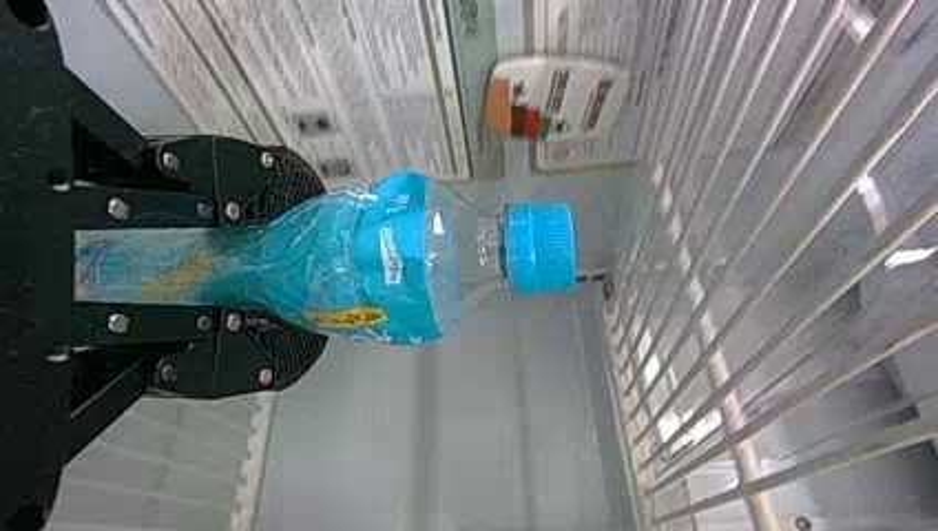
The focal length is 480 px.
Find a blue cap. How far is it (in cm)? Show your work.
Position in the image: (538, 224)
Edge pixels: (507, 248), (574, 248)
Apparent size = 574 - 507 = 67 px
True size ≈ 1.6 cm
Depth = focal length × true size / apparent size = 480 × 1.6 / 67 = 11.5 cm
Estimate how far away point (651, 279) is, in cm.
27.8
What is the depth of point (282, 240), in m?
0.127
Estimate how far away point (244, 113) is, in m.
0.249
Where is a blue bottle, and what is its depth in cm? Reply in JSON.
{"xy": [370, 266], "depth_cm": 11.4}
